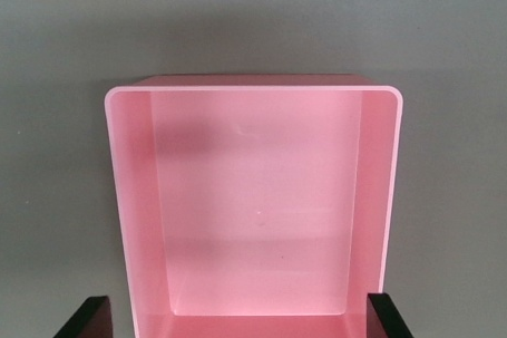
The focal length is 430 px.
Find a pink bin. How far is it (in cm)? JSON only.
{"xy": [254, 181], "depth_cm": 47.7}
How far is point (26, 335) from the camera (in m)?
0.55
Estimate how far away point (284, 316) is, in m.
0.54
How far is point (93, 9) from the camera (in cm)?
41.5
